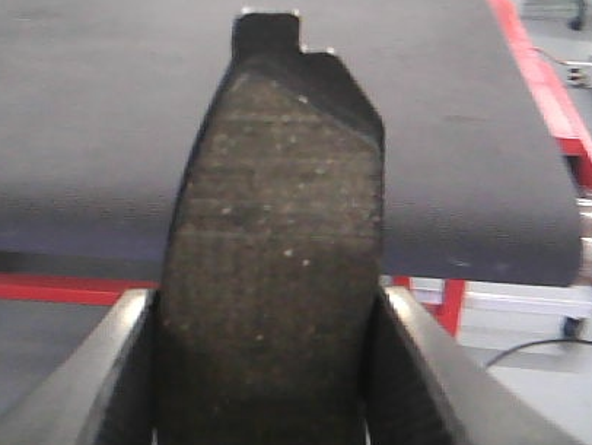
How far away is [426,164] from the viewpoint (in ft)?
2.292

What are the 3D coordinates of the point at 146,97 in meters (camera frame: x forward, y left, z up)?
(0.863, 0.182, 0.153)

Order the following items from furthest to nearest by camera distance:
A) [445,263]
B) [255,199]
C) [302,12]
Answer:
[302,12]
[445,263]
[255,199]

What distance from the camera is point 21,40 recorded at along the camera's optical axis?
101.5 cm

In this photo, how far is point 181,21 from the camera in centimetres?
108.4

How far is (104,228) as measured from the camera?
26.90 inches

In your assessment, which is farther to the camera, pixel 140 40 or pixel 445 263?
pixel 140 40

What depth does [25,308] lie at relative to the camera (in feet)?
5.328

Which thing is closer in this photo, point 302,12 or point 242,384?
point 242,384

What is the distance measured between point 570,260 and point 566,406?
0.813m

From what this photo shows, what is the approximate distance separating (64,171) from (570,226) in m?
0.480

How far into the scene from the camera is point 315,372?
0.393 ft

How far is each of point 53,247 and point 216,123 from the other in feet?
2.023

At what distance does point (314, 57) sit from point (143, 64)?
87.0cm

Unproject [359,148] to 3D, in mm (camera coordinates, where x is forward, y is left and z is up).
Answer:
(118, -10, 12)

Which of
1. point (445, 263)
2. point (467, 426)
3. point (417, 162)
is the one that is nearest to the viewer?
point (467, 426)

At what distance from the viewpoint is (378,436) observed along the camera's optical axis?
11.8 cm

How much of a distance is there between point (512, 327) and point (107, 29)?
0.976 meters

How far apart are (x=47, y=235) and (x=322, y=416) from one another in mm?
612

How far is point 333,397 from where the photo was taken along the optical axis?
0.122 m

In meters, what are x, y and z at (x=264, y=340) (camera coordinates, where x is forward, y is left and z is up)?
(0.117, 0.005, -0.019)

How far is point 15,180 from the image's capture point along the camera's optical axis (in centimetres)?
70.5

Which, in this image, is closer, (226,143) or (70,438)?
(70,438)
